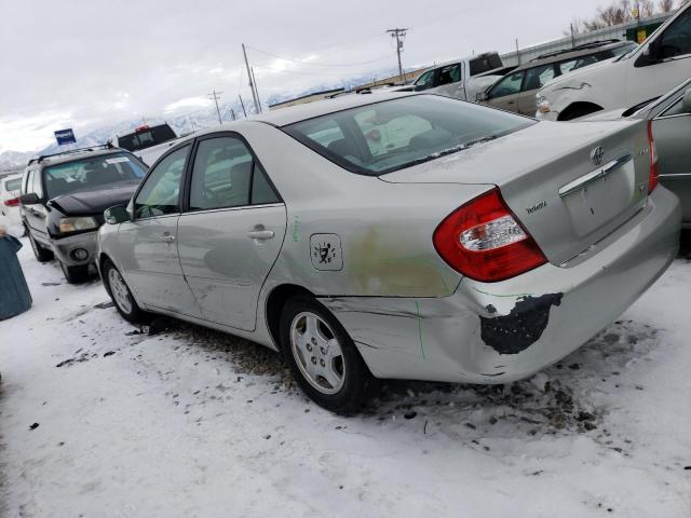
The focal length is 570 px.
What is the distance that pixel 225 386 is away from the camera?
139 inches

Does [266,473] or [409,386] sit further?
[409,386]

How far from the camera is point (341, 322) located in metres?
2.56

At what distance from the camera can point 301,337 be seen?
9.70ft

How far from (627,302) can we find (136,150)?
1781 cm

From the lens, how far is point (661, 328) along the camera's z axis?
3137 millimetres

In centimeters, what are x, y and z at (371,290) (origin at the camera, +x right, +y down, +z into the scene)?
(11, 13, 237)

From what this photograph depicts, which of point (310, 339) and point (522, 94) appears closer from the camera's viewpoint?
point (310, 339)

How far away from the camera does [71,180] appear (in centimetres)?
830

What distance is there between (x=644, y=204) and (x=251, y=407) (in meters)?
2.32

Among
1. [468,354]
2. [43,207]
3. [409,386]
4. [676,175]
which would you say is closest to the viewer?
[468,354]

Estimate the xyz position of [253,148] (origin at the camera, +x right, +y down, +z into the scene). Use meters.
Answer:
(-0.49, -0.59, 3.03)

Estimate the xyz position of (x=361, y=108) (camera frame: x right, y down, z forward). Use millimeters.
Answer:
(89, -858, 3225)

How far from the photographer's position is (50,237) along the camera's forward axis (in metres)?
7.23

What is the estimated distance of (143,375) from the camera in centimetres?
399

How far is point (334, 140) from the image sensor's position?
9.36ft

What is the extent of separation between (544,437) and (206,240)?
2091 mm

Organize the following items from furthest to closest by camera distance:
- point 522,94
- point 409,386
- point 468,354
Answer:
point 522,94 > point 409,386 > point 468,354

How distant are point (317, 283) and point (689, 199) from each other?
282 centimetres

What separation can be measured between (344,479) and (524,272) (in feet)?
3.82

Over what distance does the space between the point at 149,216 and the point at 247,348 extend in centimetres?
119

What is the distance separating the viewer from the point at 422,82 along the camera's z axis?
1684 centimetres
